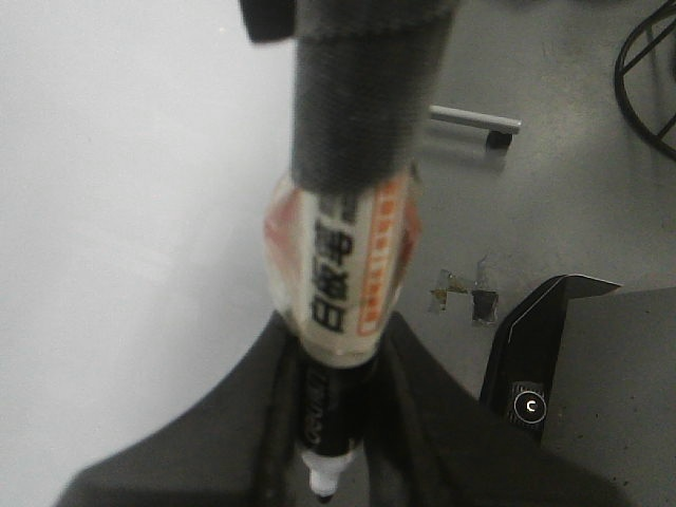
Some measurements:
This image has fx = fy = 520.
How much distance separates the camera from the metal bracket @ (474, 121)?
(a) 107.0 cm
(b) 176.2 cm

(a)

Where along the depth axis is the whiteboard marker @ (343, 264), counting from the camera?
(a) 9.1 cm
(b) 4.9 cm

(a)

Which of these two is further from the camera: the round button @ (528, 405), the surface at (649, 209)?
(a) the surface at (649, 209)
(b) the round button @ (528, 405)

(a)

